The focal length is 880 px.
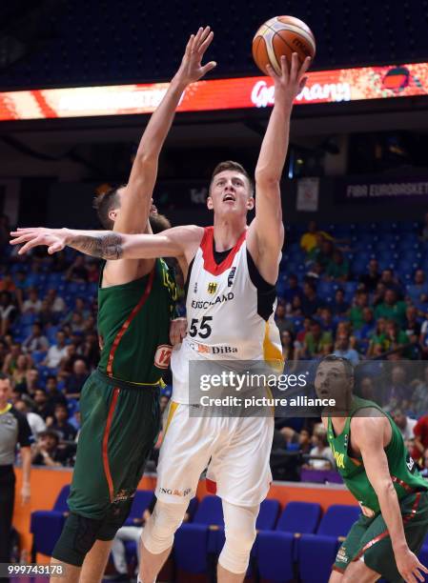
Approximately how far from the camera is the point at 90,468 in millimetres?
4625

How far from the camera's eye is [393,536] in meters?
4.81

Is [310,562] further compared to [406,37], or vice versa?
[406,37]

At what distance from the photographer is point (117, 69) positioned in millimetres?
15703

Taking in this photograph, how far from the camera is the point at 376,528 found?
5.16m

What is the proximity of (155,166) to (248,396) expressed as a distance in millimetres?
1316

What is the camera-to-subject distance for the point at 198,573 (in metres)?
9.30

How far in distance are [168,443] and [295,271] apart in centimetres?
1117

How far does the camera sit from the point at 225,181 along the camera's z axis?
4738 mm

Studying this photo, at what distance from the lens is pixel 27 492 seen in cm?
976

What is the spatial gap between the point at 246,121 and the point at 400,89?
2.71 m

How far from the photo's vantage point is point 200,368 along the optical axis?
186 inches

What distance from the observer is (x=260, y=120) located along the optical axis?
14672 millimetres

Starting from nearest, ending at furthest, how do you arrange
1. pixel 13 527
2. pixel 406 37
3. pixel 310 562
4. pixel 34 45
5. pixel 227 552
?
pixel 227 552, pixel 310 562, pixel 13 527, pixel 406 37, pixel 34 45

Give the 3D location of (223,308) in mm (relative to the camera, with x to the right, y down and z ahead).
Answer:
(50, 87, 4621)

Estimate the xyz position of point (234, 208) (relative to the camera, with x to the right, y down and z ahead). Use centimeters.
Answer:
(11, -45, 474)

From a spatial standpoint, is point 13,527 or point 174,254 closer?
point 174,254

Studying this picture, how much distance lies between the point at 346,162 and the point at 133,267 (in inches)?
521

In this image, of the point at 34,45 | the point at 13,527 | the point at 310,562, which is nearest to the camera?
the point at 310,562

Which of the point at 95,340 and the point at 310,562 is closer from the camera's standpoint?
the point at 310,562

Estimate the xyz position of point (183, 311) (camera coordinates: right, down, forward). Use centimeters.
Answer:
(-50, 32, 1453)

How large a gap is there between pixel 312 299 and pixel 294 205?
12.1 ft

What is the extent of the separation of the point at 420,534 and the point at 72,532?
6.82 ft
